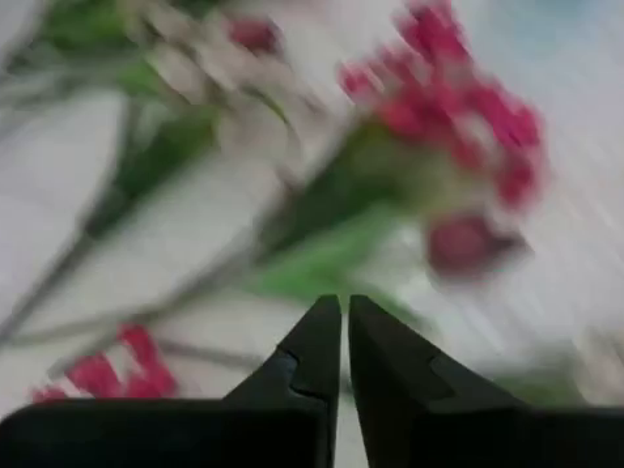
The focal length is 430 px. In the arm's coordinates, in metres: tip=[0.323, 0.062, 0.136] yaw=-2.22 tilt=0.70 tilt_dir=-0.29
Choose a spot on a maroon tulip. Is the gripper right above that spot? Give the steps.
Maroon tulip: pixel (466, 246)
Going straight down, the gripper lands at: (396, 338)
Gap right in the image ~ 0.040 m
Gap up in the image ~ 0.043 m
Image right, in the arm's axes = (cos(yaw), sin(yaw)) = (cos(-2.22), sin(-2.22)) = (-0.605, -0.797)
Image up, in the arm's axes = (-sin(yaw), cos(yaw)) = (0.797, -0.605)
Move = gap right * image right + gap up * image up = 0.040 * (-0.605, -0.797) + 0.043 * (0.797, -0.605) = (0.010, -0.058) m
Goal = tip + move = (0.323, 0.062) + (0.010, -0.058) = (0.333, 0.004) m
Length of the move = sqrt(0.010**2 + (-0.058)**2) = 0.059 m
Lined up (within 0.02 m)? 0.059 >= 0.02, so no
